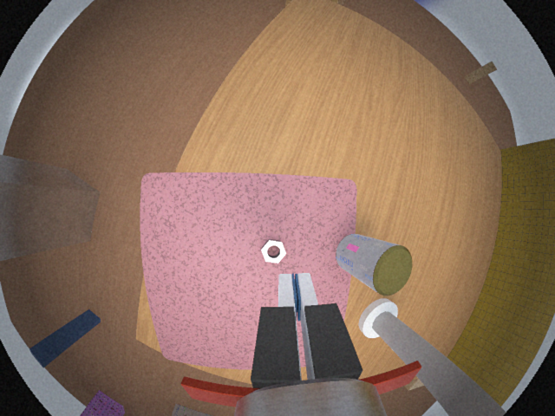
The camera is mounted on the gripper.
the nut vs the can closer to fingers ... the can
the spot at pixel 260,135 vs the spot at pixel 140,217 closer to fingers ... the spot at pixel 260,135
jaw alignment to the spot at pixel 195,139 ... left 15 centimeters, up 16 centimeters
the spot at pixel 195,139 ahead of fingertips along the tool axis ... 14 centimeters
